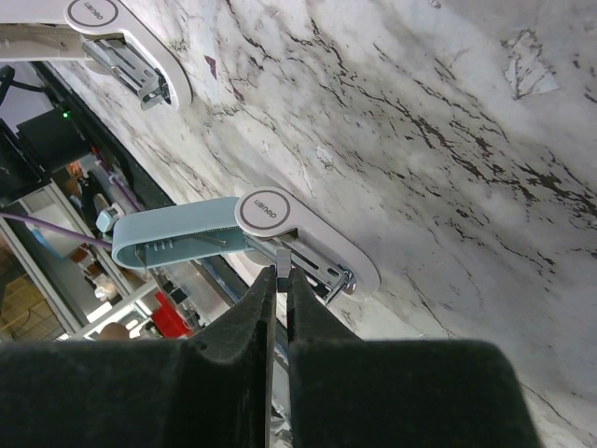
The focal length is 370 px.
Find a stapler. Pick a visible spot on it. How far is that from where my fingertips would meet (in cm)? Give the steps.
Where the fingertips would meet: at (287, 274), depth ≈ 14.9 cm
Stapler: at (266, 221), depth ≈ 15.0 cm
Ahead = object depth - fingertip depth = 15.0 - 14.9 = 0.1 cm
Right of the fingertips ≈ -0.9 cm
Down from the fingertips ≈ -2.2 cm
Total distance = √(ahead² + right² + down²) = √(0.1² + (-0.9)² + (-2.2)²) = 2.4 cm
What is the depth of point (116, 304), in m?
2.067
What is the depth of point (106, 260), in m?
2.099
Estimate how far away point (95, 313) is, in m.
2.146
